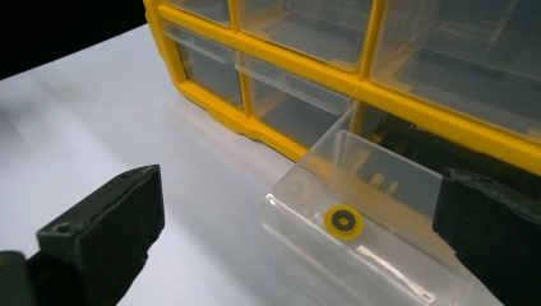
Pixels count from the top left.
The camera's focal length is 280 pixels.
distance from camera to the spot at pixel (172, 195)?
The depth is 27.4cm.
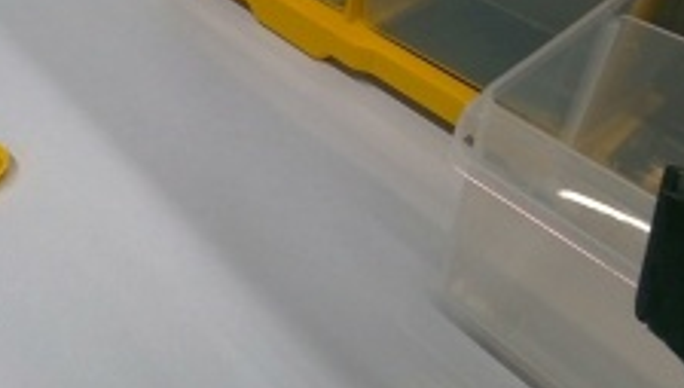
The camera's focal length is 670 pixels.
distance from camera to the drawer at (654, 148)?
The depth is 21.9cm.
